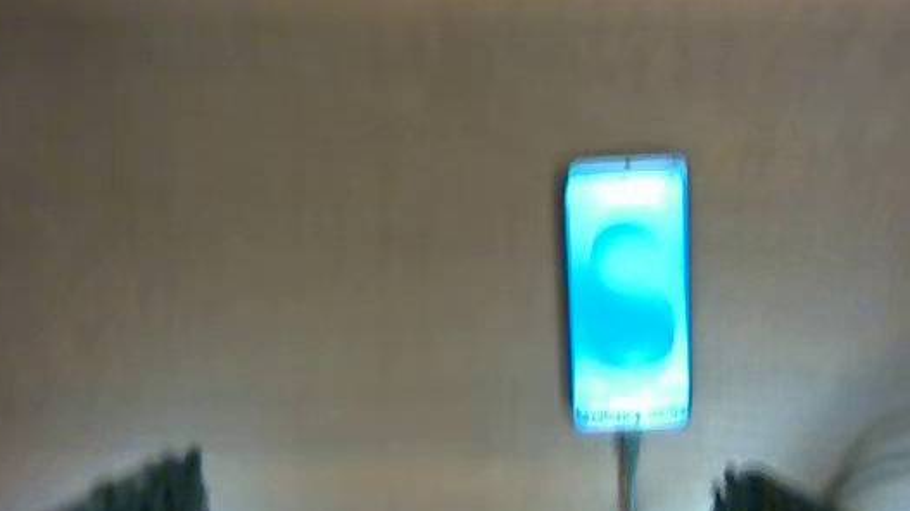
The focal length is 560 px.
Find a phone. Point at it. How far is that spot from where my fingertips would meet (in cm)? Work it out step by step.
Where the fingertips would meet: pixel (466, 493), depth ≈ 9.5 cm
Phone: pixel (627, 192), depth ≈ 34.1 cm
Ahead = object depth - fingertip depth = 34.1 - 9.5 = 24.6 cm
Right of the fingertips ≈ 9.5 cm
Down from the fingertips ≈ -9.6 cm
Total distance = √(ahead² + right² + down²) = √(24.6² + 9.5² + (-9.6)²) = 28.1 cm
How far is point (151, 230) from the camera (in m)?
0.35
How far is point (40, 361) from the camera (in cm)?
35.1
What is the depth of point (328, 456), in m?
0.36
